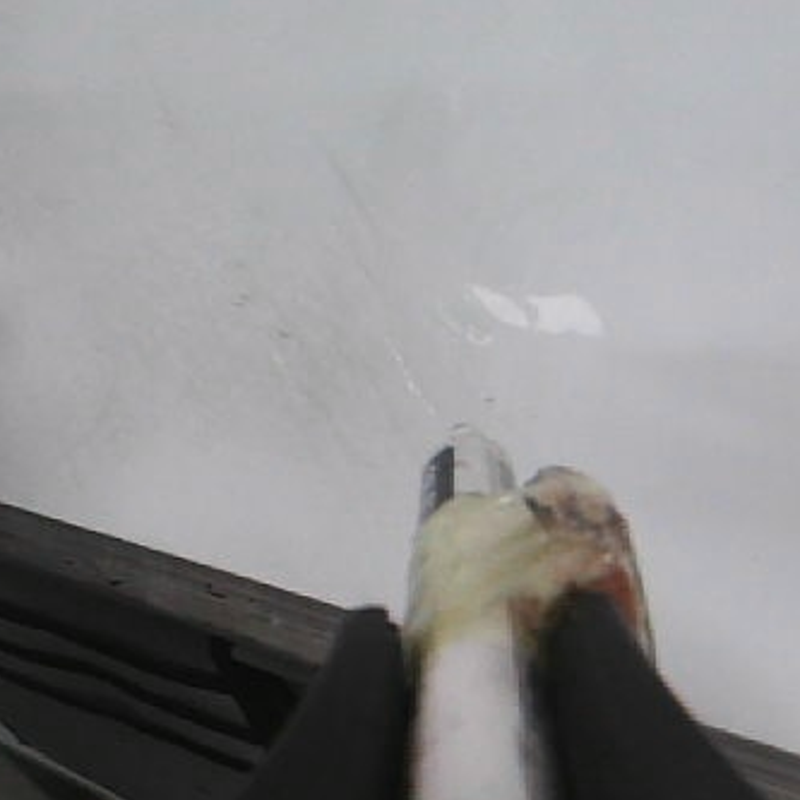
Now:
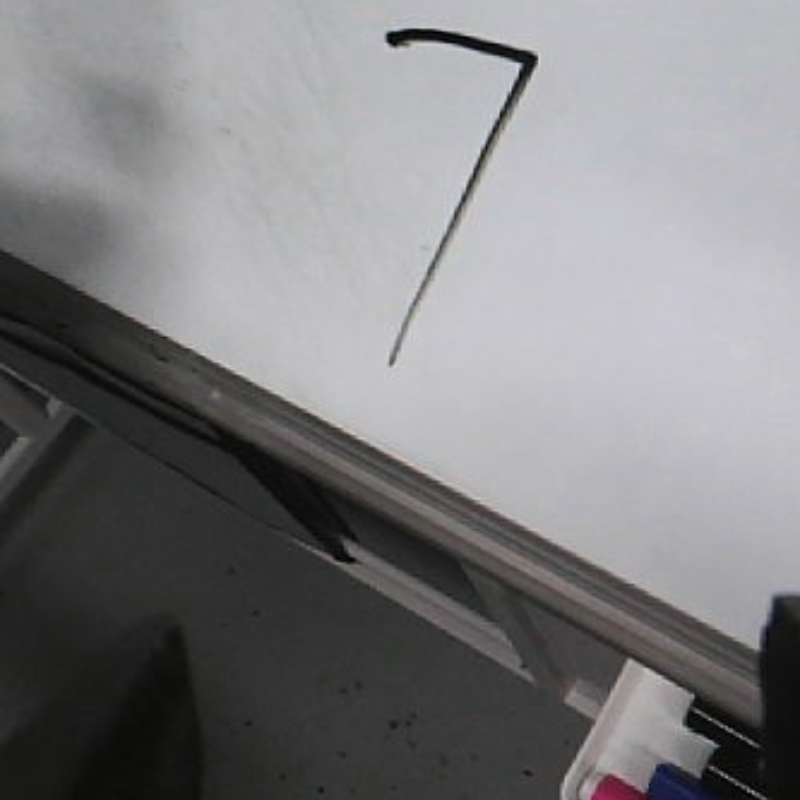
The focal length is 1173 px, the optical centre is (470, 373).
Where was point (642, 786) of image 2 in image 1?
out of view
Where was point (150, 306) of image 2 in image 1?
[208, 540]
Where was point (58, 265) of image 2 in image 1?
[114, 520]
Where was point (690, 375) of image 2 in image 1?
[793, 469]
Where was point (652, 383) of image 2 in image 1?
[752, 488]
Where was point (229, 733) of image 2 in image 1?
out of view
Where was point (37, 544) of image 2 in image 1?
out of view
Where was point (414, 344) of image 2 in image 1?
hidden
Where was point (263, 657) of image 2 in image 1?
out of view
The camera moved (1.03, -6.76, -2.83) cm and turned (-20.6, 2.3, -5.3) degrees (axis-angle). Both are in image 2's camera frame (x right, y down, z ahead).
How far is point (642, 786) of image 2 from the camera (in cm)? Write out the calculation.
In image 1: out of view, so can't triangulate
Depth ≈ 45.1 cm
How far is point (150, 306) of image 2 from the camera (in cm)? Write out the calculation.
In image 1: (208, 540)
Lens distortion: small
Without the rotation = (208, 540) rotated by (20.6, -2.3, 5.3) degrees = (158, 85)
Disparity in y = 85 - 306 = -221 px
Pixels from centre = 85 - 373 = -288 px
Depth = (focal length * move down - pixels from centre * move ahead) / disparity = (1173 * (-6.76) - (-288) * (-2.83)) / (-221) = (-7929.48 - 815.04) / (-221) = -8744.52 / (-221) = 39.6 cm
